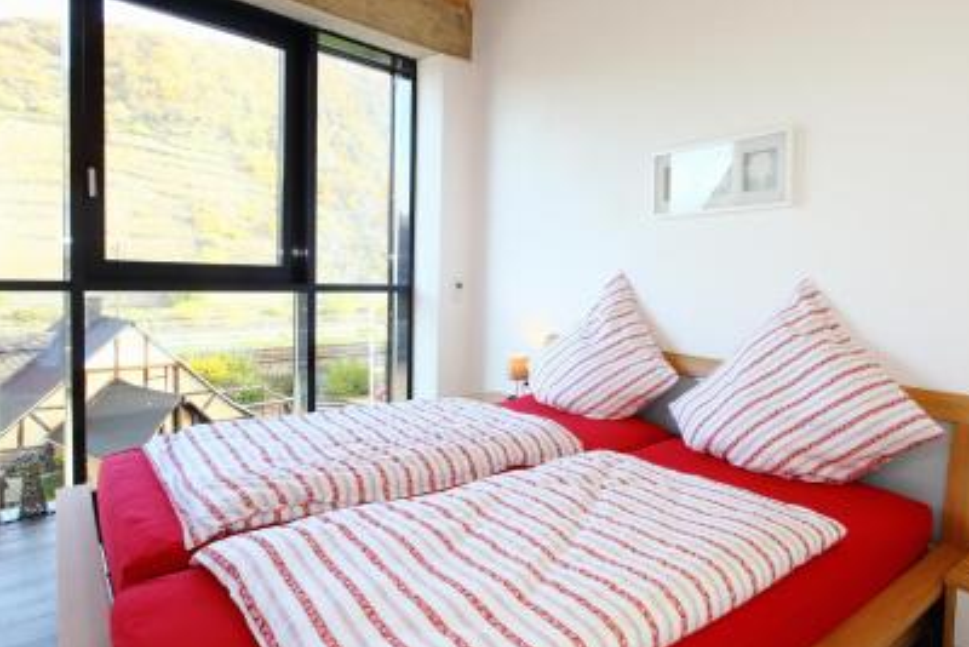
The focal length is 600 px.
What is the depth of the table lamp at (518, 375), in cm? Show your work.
Opposite edges: (518, 354), (518, 396)
Real size: about 23.6 cm
Size in pixels = 396 - 354 = 42 px
Distance = focal length * real size / size in pixels = 600 * 23.6 / 42 = 337.1 cm
